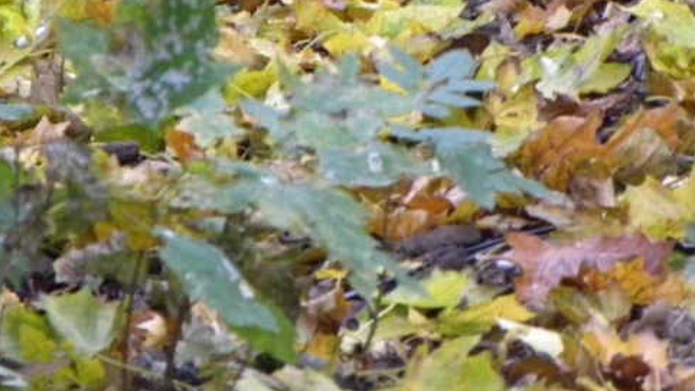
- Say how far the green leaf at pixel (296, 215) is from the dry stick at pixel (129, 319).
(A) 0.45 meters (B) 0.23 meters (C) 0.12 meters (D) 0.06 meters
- (B) 0.23 meters
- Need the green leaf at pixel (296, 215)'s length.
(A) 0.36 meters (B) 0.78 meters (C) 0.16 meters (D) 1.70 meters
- (C) 0.16 meters
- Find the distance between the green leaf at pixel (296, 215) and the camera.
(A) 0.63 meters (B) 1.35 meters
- (B) 1.35 meters
